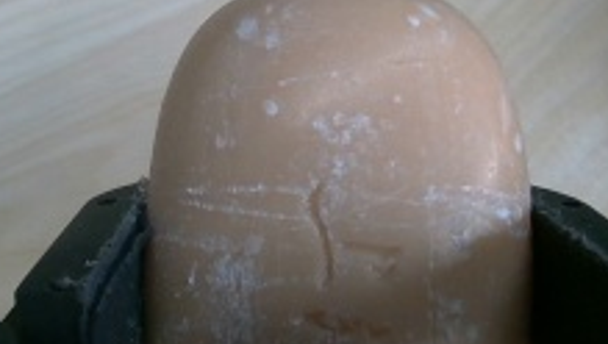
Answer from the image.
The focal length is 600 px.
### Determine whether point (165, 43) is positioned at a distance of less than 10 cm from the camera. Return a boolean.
False

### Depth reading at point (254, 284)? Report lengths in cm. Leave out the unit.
7

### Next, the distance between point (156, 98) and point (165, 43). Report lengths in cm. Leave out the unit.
2

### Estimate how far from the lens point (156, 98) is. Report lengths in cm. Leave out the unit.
21

